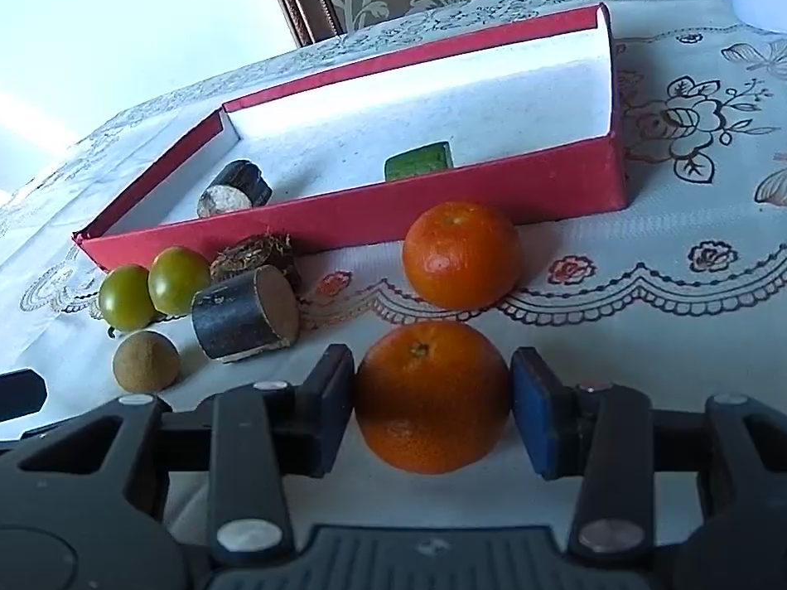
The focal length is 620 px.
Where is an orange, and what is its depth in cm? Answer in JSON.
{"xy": [432, 384], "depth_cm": 12.8}
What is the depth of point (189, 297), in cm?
27.8
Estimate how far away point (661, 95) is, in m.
0.319
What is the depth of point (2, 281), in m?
0.432
